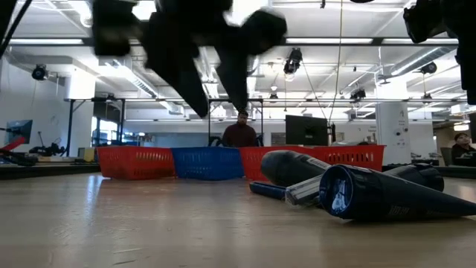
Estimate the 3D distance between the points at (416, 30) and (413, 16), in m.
0.03
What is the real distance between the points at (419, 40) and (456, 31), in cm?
10.1
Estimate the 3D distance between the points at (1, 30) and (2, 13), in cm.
2.4
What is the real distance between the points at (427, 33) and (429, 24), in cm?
2.0
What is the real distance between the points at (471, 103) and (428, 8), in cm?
13.3
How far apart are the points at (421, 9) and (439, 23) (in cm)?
4.1
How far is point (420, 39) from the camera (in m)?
0.35
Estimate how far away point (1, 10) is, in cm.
36.6
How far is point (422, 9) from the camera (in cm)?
29.8
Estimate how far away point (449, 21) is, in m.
0.25
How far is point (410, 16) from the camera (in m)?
0.32
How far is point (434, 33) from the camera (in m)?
0.33
